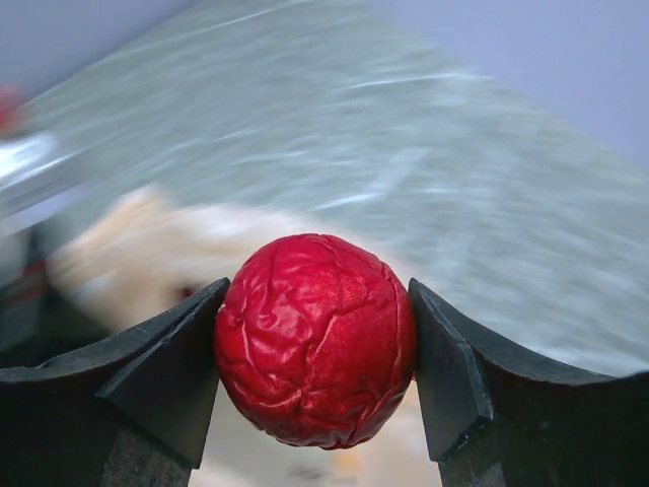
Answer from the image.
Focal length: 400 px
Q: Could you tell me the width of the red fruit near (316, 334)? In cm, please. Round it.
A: 6
